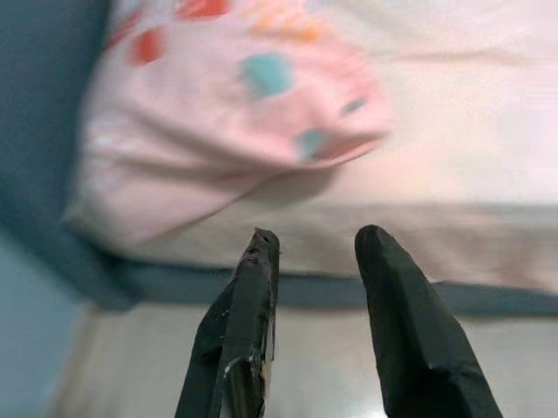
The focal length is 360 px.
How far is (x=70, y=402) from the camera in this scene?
76.2 centimetres

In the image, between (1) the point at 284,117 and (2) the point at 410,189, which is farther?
(2) the point at 410,189

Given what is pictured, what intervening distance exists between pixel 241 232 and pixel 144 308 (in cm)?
46.9

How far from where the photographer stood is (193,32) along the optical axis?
408 mm

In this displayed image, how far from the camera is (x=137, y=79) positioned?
0.403m

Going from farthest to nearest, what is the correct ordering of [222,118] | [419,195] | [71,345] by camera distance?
[71,345] > [419,195] > [222,118]

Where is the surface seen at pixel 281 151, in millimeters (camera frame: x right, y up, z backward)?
(2, 67, -393)

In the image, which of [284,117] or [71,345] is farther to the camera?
[71,345]

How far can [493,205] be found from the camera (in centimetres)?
48.1

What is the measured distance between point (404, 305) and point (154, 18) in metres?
0.474

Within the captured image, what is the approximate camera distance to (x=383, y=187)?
48.0 cm

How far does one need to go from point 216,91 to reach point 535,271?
22.21 inches

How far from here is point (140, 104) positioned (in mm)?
398

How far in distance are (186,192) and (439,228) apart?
351 millimetres

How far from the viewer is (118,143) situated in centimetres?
41.5

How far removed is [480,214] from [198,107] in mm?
397

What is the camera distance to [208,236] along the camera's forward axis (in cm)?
50.8

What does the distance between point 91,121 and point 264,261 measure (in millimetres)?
412

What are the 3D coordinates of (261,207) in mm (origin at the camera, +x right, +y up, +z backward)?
(-24, 5, -474)

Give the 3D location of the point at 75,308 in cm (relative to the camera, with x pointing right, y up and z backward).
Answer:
(-44.7, -21.3, -77.9)

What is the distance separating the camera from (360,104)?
1.336ft

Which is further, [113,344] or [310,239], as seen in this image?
[113,344]

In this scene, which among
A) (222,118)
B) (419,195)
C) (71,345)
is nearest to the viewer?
(222,118)
